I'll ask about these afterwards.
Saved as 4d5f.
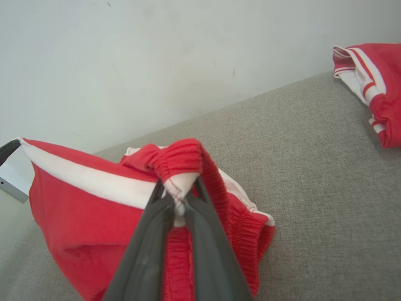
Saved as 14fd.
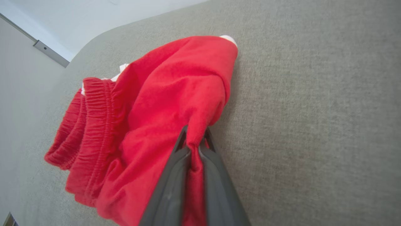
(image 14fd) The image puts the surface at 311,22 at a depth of 115 mm.
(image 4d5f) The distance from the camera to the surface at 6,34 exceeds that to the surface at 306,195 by 317 mm.
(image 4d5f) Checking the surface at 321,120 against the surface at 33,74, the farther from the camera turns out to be the surface at 33,74.
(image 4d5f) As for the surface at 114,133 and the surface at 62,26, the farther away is the surface at 114,133.
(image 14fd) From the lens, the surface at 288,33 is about 118 mm away.
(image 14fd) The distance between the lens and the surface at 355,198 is 68 mm.
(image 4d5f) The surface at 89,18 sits 437 mm from the camera.
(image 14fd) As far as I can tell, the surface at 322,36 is 107 mm from the camera.
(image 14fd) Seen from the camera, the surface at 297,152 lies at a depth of 85 mm.
